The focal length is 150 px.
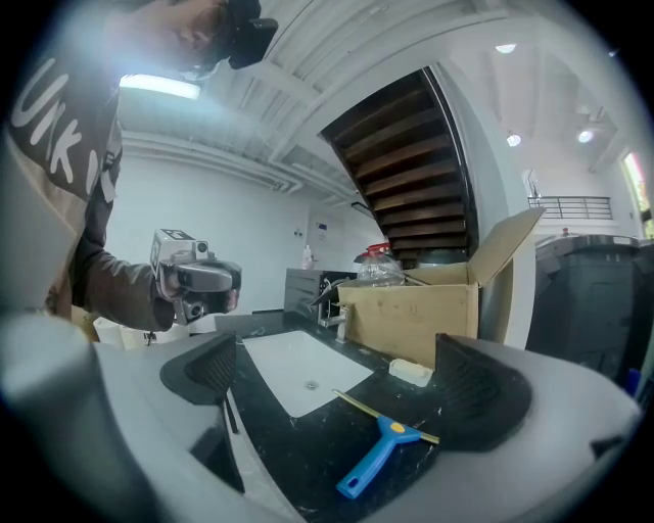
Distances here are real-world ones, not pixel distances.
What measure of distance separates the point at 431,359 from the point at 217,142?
3.201 meters

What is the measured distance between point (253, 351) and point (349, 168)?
85.83 inches

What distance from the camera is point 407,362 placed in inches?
16.04

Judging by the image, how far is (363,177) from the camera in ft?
6.311

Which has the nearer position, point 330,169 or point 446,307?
point 446,307

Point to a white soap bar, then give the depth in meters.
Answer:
(410, 371), 0.357 meters

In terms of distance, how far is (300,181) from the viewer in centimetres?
247.1

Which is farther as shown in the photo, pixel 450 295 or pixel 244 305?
pixel 244 305

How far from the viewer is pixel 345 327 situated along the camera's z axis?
61.6cm

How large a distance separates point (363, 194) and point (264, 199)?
1.714 meters

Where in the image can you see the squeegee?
(380, 453)

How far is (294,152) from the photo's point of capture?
6.811 ft

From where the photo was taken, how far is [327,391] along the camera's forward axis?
0.323 meters

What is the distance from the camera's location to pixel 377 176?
1853 mm

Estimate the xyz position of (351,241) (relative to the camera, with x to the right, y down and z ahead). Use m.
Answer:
(0.639, -0.529, 4.205)

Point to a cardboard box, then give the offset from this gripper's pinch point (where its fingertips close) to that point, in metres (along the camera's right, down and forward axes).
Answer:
(409, 306), offset (0.266, 0.094, 0.340)

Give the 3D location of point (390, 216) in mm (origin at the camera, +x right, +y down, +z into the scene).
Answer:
(1001, -711, 2298)

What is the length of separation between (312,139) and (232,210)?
160.8 cm

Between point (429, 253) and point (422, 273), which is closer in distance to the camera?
point (422, 273)

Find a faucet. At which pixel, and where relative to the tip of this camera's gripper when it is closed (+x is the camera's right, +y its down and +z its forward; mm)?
(341, 323), offset (64, 203, 494)

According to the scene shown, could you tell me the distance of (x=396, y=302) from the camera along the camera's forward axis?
18.96 inches
